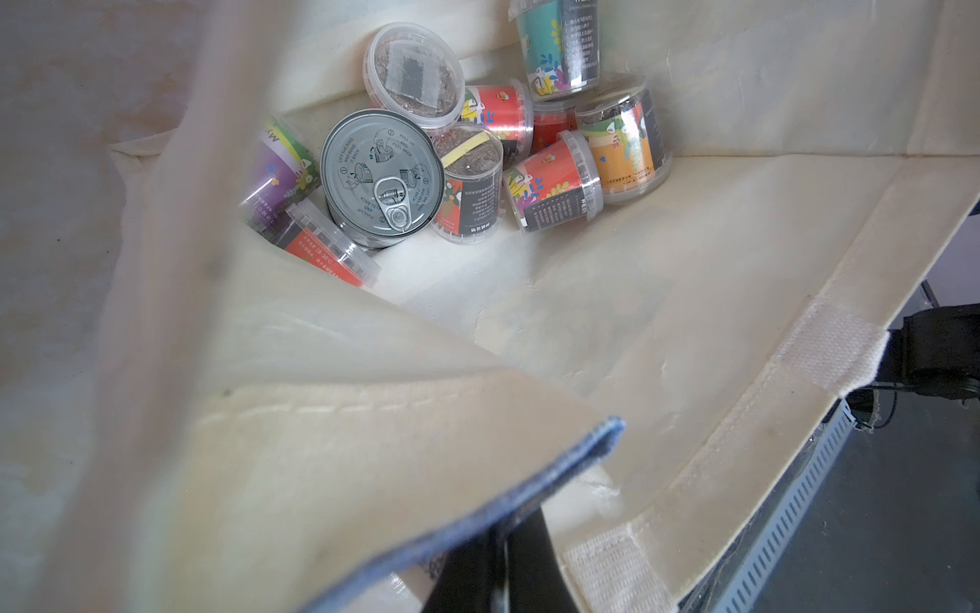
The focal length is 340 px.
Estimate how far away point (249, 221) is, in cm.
19.6
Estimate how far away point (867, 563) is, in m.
0.443
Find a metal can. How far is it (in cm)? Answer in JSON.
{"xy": [383, 173], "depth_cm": 20.9}
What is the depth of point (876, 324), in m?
0.150
